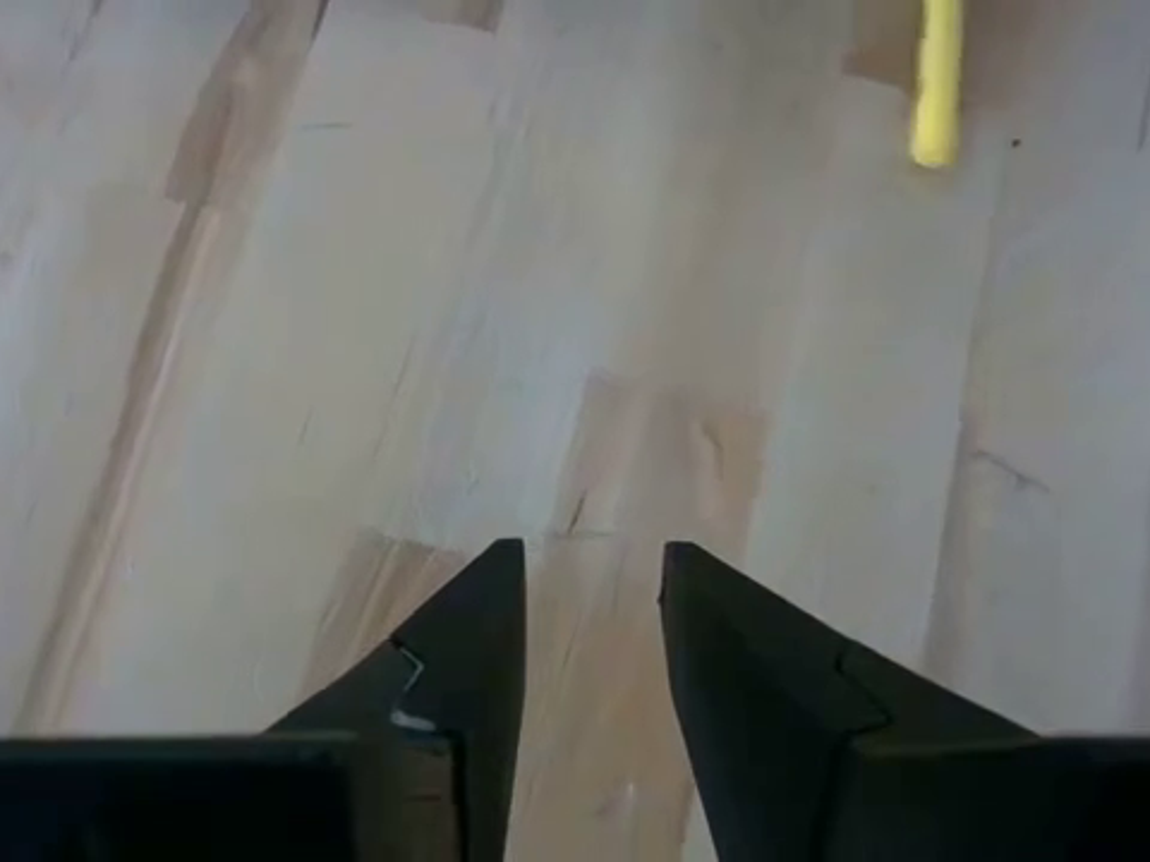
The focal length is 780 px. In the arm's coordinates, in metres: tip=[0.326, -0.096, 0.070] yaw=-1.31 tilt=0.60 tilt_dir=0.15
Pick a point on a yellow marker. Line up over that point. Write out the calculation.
Yellow marker: pixel (940, 56)
Spot straight below the gripper: (545, 599)
Error right in the picture ≈ 0.109 m
Error up in the picture ≈ 0.144 m
Picture right, in the arm's axes = (cos(yaw), sin(yaw)) = (cos(-1.31), sin(-1.31)) = (0.258, -0.966)
Picture up, in the arm's axes = (-sin(yaw), cos(yaw)) = (0.966, 0.258)
Move = error right × picture right + error up × picture up = 0.109 × (0.258, -0.966) + 0.144 × (0.966, 0.258) = (0.167, -0.068) m
Goal = tip + move = (0.326, -0.096) + (0.167, -0.068) = (0.493, -0.164) m
Distance to move = √(0.167² + (-0.068)²) = 0.180 m
Lined up before moving (within 0.02 m)? 0.180 ≥ 0.02, so no
